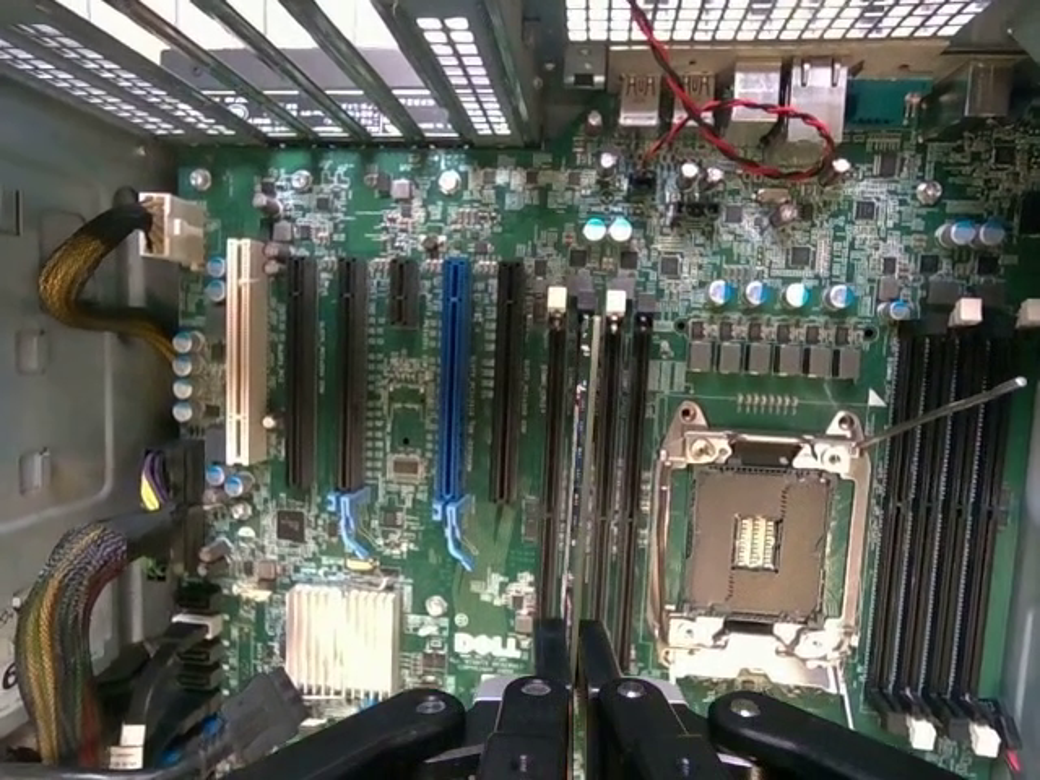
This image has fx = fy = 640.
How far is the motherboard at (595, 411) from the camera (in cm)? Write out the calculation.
Actual size ≈ 31.7 cm
Edge pixels: (175, 388), (1025, 435)
Size in pixels = √((1025 − 175)² + (435 − 388)²) = 851 px
Depth = focal length × actual size ÷ size in pixels = 640 × 31.7 ÷ 851 = 23.8 cm
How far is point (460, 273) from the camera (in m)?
0.24
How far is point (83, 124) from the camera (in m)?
0.22
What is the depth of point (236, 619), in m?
0.27
